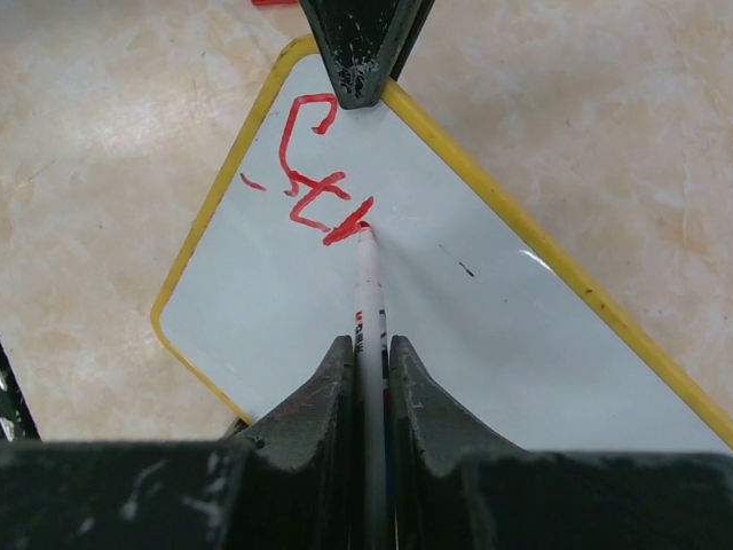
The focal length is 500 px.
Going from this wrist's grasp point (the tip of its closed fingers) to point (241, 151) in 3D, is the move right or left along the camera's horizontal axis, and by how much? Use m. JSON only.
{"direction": "left", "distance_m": 0.051}

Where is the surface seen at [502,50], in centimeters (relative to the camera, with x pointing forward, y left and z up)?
(34.8, -9.7, 15.9)

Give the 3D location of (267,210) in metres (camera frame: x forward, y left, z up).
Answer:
(0.201, 0.040, 0.026)

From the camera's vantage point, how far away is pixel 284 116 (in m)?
0.17

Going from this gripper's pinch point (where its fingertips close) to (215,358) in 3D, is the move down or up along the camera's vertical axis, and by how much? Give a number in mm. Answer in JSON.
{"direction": "down", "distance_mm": 25}

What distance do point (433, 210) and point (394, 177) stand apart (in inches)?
0.68

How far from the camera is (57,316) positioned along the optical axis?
0.31 m

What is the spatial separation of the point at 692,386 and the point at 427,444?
0.14 meters

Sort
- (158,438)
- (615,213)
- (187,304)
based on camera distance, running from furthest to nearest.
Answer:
(615,213), (158,438), (187,304)

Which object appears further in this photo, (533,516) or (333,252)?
(333,252)

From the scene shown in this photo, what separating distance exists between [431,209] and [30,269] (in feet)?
0.88

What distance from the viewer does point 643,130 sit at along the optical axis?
35.5cm

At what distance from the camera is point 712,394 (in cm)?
35.0

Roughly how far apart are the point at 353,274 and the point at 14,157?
24.9cm

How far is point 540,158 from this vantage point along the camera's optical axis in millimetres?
346

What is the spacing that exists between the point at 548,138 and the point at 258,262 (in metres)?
0.24

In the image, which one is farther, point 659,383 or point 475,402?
point 475,402

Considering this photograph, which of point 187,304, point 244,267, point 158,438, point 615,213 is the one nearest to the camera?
point 244,267

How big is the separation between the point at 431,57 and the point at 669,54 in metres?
0.19

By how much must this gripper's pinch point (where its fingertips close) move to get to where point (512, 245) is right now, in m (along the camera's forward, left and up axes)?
(0.014, -0.046, 0.031)

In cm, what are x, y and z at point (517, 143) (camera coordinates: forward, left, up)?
(34.5, -10.6, 9.3)

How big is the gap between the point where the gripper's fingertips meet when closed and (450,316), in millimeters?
51

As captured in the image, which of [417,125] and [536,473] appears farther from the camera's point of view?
[417,125]

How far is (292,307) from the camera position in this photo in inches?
9.01

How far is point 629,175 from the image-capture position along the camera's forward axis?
352mm

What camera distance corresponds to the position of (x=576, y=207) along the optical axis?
34.6 centimetres

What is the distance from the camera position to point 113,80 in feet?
1.05
